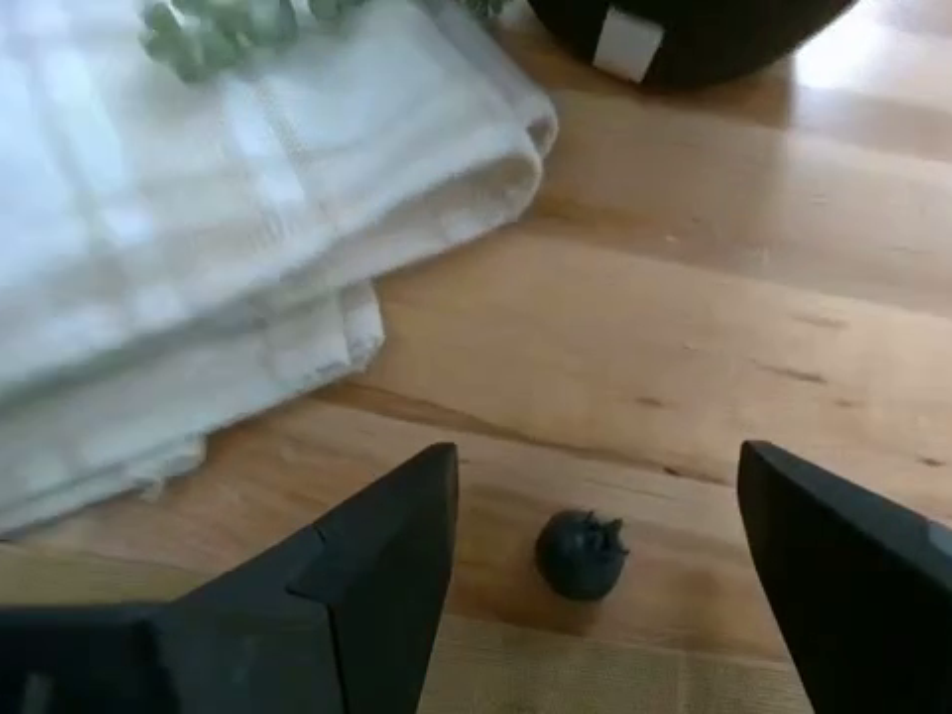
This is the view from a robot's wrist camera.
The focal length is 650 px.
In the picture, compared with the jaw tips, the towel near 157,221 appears higher.
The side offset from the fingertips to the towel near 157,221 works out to 79 millimetres to the left.
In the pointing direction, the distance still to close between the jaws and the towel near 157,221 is 18 millimetres.
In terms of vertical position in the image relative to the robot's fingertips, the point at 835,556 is further down.
